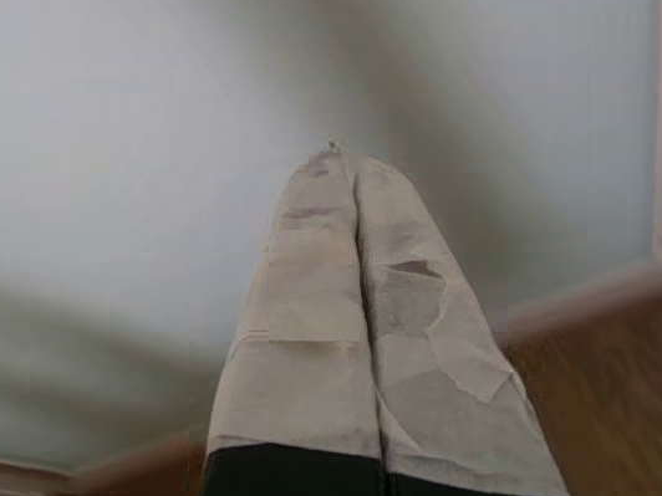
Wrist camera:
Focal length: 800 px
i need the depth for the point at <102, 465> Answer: 1104 mm
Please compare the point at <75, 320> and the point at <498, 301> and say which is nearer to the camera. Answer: The point at <75, 320>
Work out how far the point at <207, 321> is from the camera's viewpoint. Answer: 744 mm
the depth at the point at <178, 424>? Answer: 1042 mm
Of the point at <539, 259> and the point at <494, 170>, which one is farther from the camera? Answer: The point at <539, 259>
